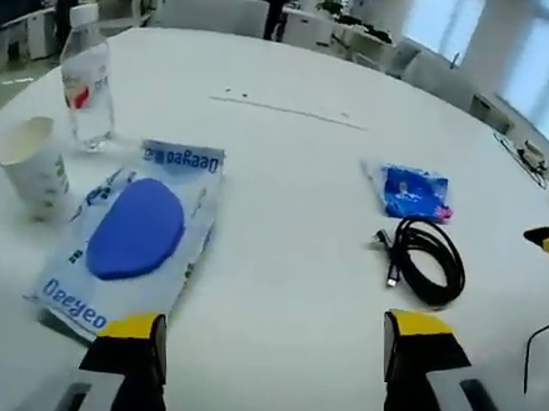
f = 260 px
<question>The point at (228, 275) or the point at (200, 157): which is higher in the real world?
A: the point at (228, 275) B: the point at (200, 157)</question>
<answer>B: the point at (200, 157)</answer>
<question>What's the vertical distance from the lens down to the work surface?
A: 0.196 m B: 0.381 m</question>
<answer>A: 0.196 m</answer>
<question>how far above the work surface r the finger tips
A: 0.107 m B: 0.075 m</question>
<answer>B: 0.075 m</answer>
